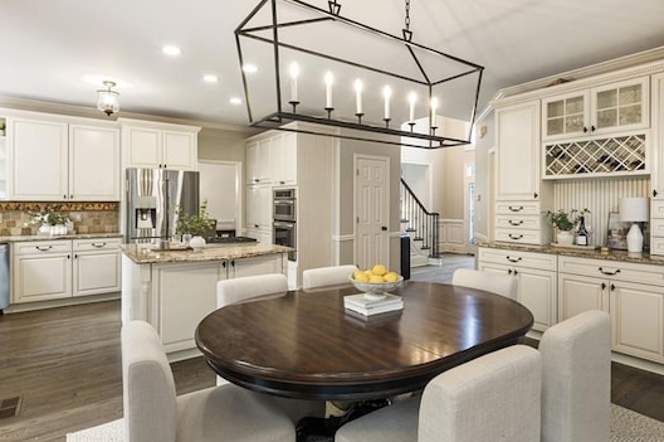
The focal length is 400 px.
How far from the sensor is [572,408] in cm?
141

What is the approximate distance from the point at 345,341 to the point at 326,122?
3.27 feet

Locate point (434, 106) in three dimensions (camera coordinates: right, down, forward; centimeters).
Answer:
(64, -72, 245)

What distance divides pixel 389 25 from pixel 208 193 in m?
4.65

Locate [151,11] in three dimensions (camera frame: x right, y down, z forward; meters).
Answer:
(-1.23, -1.43, 2.75)

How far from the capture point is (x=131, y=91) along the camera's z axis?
15.7ft

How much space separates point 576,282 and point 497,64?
209 centimetres

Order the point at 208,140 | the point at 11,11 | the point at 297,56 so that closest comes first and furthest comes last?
the point at 11,11 < the point at 297,56 < the point at 208,140

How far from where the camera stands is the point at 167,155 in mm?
5838

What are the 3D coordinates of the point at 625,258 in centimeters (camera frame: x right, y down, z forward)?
(232, 30, 306)

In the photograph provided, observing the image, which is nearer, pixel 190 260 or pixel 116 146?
pixel 190 260

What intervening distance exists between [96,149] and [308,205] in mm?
2932

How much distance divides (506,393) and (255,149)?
6047mm

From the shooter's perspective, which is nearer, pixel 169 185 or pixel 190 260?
pixel 190 260

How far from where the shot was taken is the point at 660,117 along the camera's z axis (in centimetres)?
298

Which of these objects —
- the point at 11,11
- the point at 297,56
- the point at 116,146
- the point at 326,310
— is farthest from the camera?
the point at 116,146

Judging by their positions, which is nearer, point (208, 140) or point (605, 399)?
point (605, 399)

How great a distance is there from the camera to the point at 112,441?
7.78 feet

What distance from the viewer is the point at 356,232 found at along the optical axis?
5.95 m

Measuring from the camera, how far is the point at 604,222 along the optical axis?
12.0ft

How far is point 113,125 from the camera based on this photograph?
18.4 feet

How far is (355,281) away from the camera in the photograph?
6.75 feet

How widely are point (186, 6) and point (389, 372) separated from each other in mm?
2615
